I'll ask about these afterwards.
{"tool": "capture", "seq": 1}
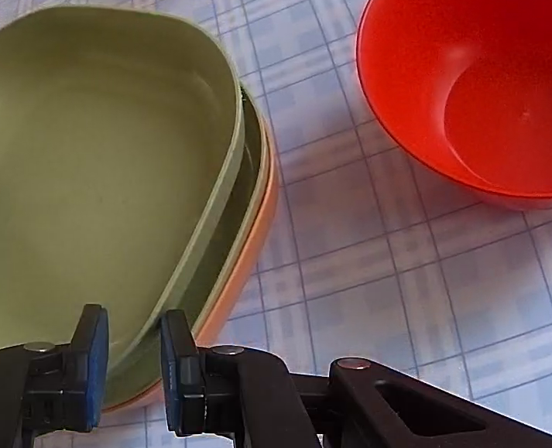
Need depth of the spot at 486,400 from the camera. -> 17.6 cm
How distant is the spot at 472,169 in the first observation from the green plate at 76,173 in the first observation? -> 14.7 cm
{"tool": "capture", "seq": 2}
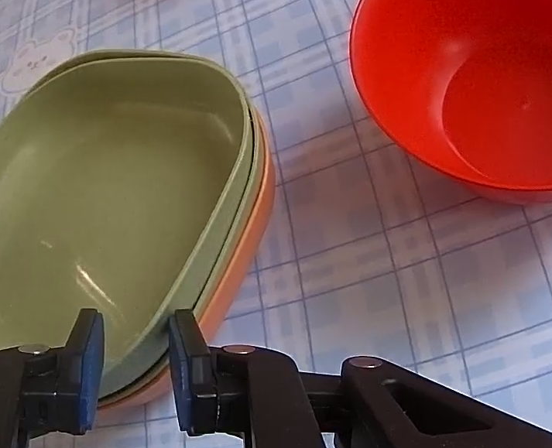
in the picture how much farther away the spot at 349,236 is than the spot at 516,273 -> 3.0 cm
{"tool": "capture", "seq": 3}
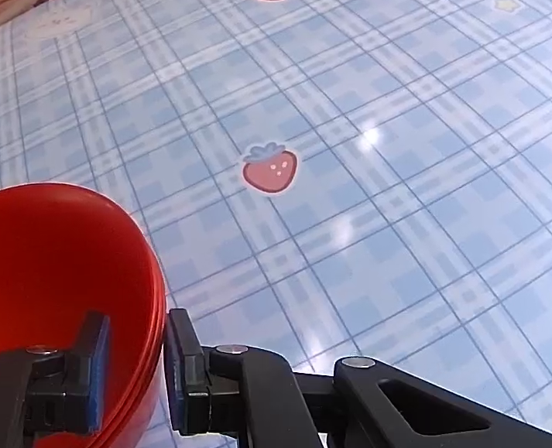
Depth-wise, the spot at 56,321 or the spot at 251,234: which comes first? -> the spot at 56,321
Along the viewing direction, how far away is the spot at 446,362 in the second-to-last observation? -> 18.4 cm
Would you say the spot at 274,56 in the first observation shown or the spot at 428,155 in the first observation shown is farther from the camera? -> the spot at 274,56 in the first observation shown
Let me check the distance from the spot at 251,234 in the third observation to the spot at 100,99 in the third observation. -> 14.5 cm
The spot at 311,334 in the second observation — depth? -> 20.5 cm
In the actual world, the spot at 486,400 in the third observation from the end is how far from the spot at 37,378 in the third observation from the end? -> 14.5 cm
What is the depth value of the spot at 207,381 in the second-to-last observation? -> 9.6 cm
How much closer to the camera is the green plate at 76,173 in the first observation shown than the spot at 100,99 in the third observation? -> 11.7 cm
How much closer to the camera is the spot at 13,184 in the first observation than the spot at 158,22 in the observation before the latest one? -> 11.1 cm
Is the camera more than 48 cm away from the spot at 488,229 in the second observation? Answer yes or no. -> no
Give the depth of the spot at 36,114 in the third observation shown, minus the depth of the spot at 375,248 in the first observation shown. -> 10.9 cm
